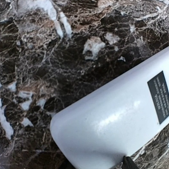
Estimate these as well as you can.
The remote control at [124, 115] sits 4.0 cm from the gripper's fingertips.
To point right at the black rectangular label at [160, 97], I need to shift 4.3 cm right and 4.1 cm up.
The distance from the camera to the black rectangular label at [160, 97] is 9.5 cm.
